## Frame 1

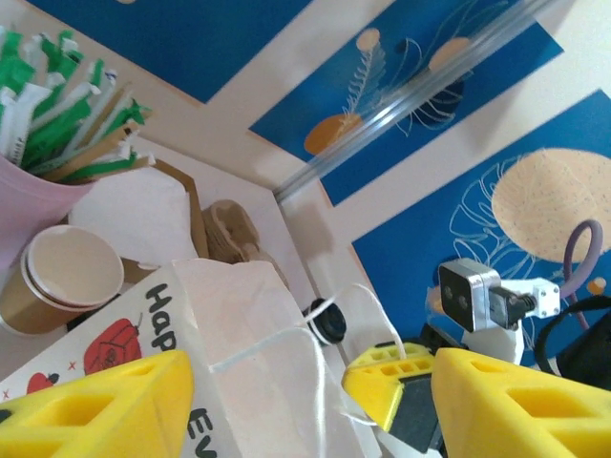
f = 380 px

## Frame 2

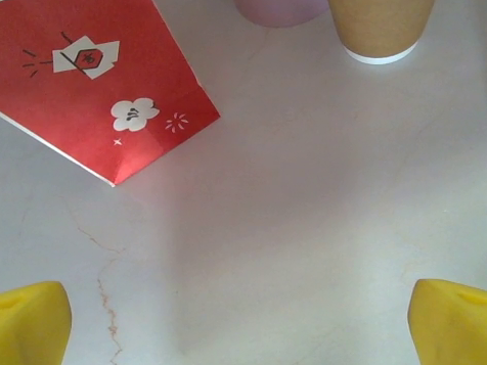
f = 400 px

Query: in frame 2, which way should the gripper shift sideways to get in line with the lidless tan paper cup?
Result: Right
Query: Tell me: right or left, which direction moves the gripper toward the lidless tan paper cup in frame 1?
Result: Left
